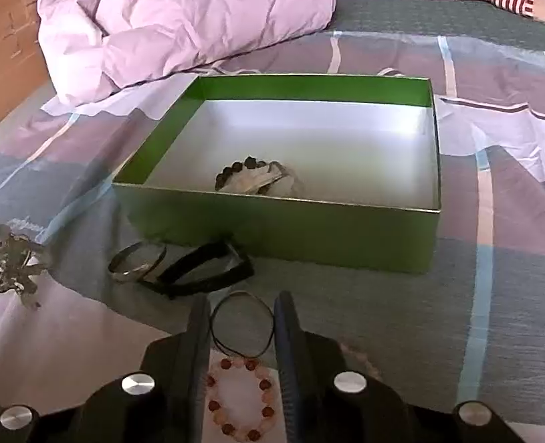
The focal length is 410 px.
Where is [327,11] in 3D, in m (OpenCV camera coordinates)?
(0.106, -0.385, 0.685)

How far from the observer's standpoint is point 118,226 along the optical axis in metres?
0.407

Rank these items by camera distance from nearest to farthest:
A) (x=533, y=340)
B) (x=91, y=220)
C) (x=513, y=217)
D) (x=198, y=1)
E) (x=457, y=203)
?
(x=533, y=340), (x=513, y=217), (x=457, y=203), (x=91, y=220), (x=198, y=1)

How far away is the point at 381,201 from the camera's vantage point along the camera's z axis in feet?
1.257

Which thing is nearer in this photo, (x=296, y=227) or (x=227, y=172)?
(x=296, y=227)

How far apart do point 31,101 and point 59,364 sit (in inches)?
22.71

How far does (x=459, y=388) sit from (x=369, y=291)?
10.6 centimetres

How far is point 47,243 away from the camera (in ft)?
1.231

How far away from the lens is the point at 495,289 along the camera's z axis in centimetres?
29.6

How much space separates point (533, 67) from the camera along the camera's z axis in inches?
21.28

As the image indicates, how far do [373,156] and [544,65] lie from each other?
40.6cm

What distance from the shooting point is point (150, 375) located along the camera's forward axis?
84 mm

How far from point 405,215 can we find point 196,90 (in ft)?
1.001

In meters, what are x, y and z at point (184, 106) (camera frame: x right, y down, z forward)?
(-0.100, -0.132, 0.452)

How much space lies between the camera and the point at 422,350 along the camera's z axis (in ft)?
0.896

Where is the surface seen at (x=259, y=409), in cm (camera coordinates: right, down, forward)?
(-0.7, 12.8, 26.0)

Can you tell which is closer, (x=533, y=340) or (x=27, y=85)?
(x=533, y=340)

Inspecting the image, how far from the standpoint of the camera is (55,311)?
0.335 metres

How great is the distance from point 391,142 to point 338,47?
0.974ft

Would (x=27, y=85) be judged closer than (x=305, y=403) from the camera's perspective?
No

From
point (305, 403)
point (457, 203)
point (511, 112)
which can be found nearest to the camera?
point (305, 403)

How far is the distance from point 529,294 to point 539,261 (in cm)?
3.7

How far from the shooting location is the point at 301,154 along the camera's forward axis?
0.450m
